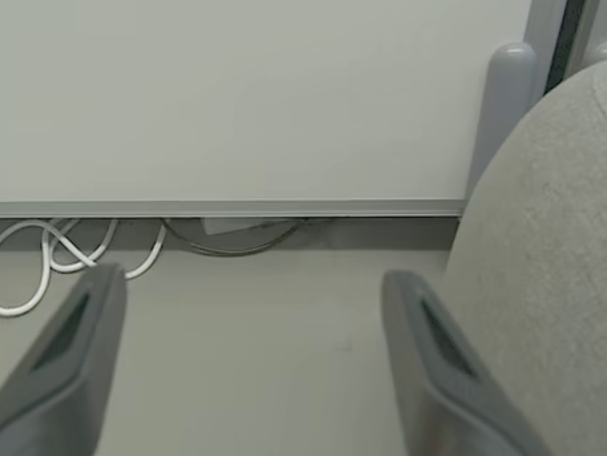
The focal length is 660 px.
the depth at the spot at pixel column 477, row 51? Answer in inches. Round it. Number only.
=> 23
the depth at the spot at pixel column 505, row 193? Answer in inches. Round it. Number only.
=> 12
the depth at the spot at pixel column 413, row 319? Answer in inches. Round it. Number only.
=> 4
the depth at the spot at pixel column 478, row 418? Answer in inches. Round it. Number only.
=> 3
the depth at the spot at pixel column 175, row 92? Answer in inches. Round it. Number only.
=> 24
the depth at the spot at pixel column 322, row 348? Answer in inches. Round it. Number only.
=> 25
